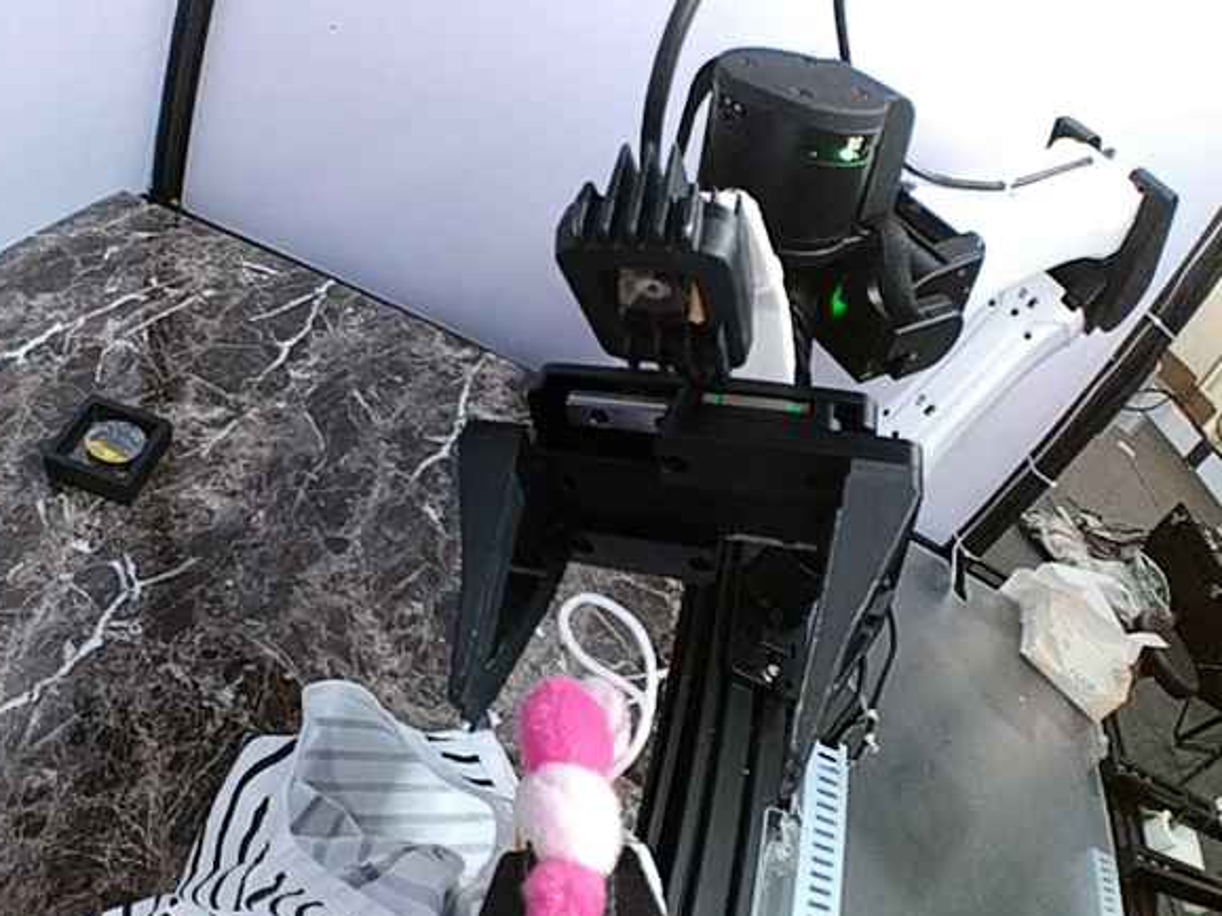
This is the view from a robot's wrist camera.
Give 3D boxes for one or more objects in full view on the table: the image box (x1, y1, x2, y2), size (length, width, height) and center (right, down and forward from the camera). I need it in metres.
- black square box: [44, 397, 171, 504]; [0.074, 0.069, 0.018]; [-0.332, -0.009, 0.401] m

